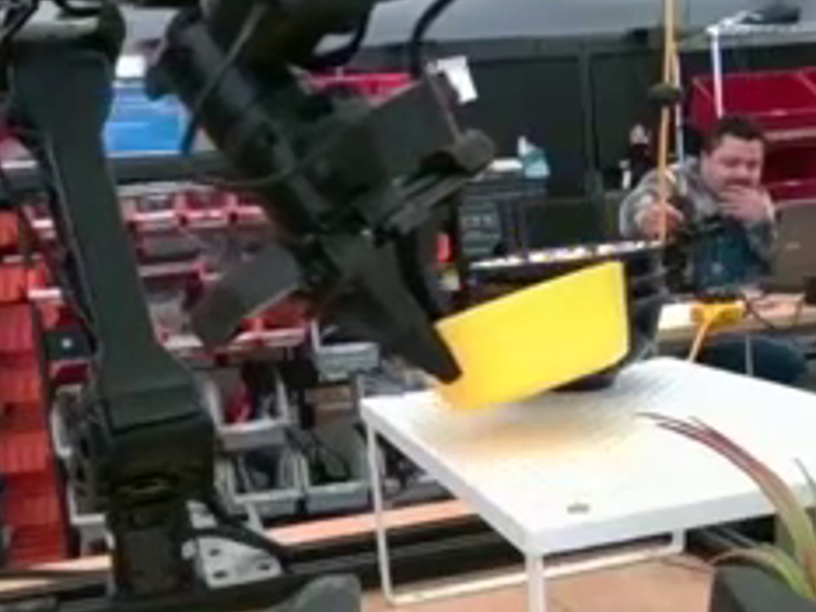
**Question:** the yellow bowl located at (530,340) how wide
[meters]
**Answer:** Looks like 0.048 m.

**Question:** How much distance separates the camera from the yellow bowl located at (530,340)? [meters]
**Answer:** Somewhere near 0.538 m.

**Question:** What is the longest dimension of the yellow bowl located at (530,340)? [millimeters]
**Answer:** It's about 84 mm long.

